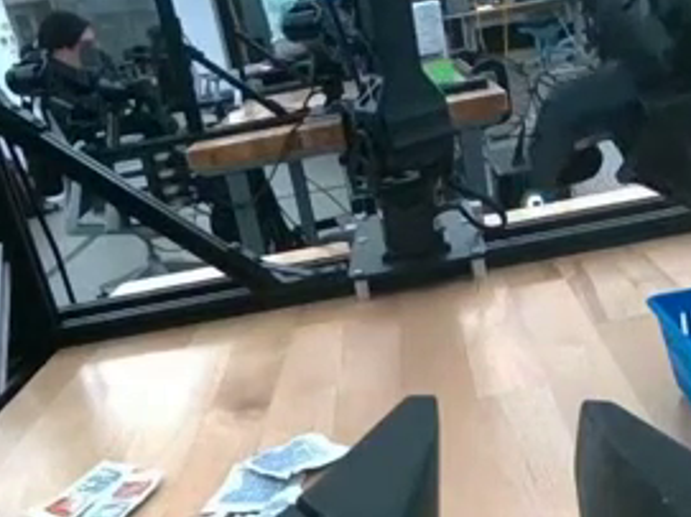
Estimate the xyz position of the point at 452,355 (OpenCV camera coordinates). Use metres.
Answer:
(0.079, 0.071, 0.596)

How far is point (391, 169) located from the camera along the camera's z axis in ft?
2.358

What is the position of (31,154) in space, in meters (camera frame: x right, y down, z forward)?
(-0.256, -0.085, 0.721)

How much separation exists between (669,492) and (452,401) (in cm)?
46.9

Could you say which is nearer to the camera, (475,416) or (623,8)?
(623,8)

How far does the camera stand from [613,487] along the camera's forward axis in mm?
85

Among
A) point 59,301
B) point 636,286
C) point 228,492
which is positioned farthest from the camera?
point 59,301

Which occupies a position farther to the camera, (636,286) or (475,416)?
(636,286)

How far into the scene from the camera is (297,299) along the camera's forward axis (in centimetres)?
75.6

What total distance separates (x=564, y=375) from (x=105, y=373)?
1.218 ft

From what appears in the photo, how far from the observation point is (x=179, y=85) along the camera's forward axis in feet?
5.709

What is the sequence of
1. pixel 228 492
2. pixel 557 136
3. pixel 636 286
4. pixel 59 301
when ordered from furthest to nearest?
1. pixel 59 301
2. pixel 636 286
3. pixel 228 492
4. pixel 557 136

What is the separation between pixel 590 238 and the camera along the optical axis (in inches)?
29.20

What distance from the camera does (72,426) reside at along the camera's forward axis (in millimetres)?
604

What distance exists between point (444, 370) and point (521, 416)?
8.9 cm

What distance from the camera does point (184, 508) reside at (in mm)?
472

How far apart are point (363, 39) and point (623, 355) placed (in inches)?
13.62

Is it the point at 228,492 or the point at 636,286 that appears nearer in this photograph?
the point at 228,492

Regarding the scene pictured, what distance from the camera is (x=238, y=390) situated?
0.608 m

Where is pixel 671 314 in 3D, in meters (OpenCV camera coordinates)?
(0.196, 0.033, 0.478)

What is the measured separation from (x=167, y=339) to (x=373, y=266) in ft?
0.629

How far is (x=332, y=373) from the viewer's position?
607 millimetres

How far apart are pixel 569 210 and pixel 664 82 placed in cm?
40.6
